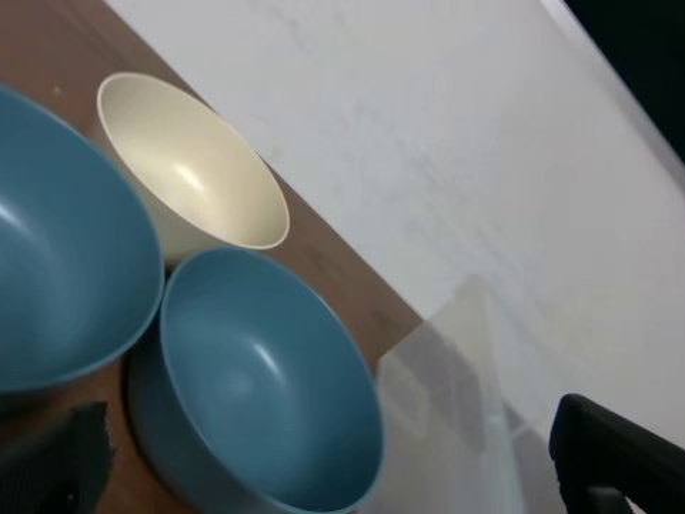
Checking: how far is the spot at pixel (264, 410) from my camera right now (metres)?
0.323m
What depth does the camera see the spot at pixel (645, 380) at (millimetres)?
695mm
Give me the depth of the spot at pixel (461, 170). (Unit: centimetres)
57.9cm
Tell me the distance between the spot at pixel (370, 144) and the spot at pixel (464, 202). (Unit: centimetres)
14.0cm
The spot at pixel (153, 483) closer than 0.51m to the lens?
Yes
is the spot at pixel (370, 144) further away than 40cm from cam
Yes
